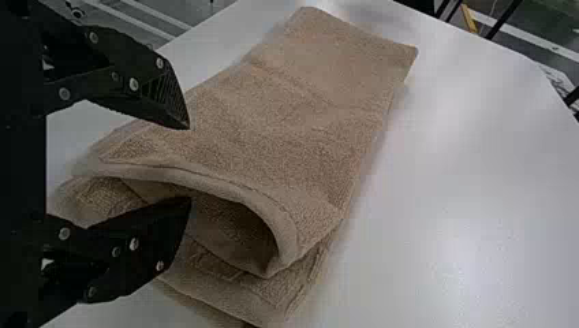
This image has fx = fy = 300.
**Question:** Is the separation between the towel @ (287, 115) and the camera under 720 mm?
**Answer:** Yep

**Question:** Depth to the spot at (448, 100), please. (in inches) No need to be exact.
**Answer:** 17 in

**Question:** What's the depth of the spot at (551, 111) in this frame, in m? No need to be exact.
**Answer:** 0.50 m

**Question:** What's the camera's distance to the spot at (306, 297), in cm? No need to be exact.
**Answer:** 19 cm

